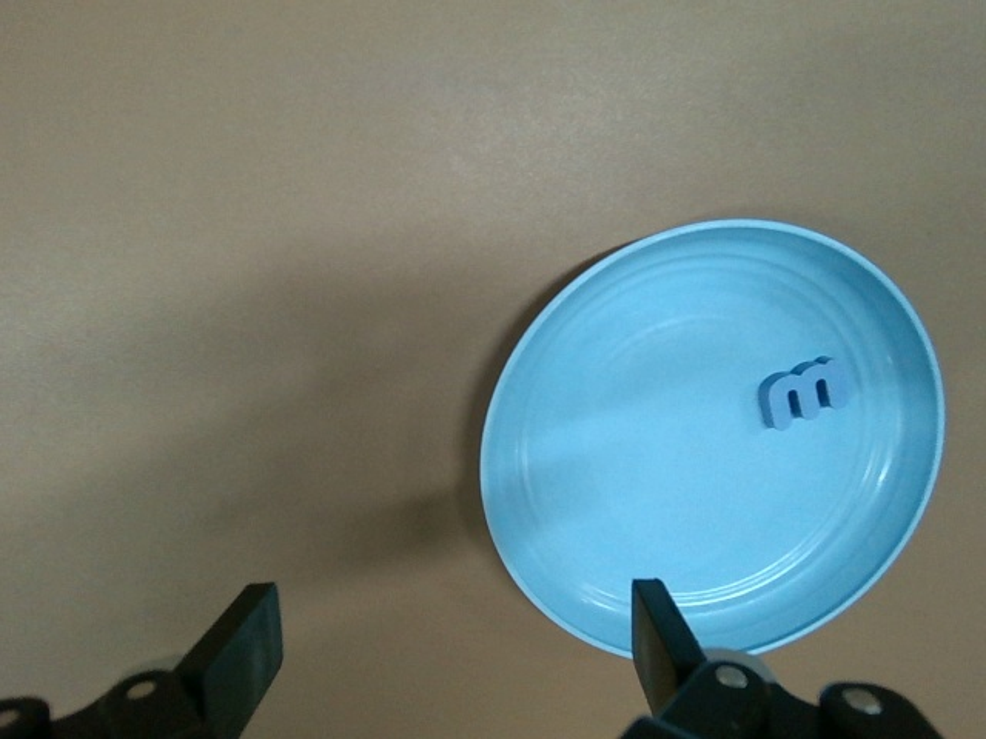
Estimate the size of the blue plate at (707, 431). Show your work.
Real size ≈ 19.5 cm
Opposite edges: (482, 443), (945, 432)
Size in the image = √((945 − 482)² + (443 − 432)²) = 463 px
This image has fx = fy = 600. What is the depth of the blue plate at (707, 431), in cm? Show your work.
Depth = focal length × real size ÷ size in the image = 600 × 19.5 ÷ 463 = 25.3 cm
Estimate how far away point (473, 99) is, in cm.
23.1
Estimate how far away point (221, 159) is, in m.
0.230
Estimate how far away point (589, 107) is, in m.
0.235
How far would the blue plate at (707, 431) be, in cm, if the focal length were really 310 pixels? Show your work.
Depth = focal length × real size ÷ size in the image = 310 × 19.5 ÷ 463 = 13.1 cm
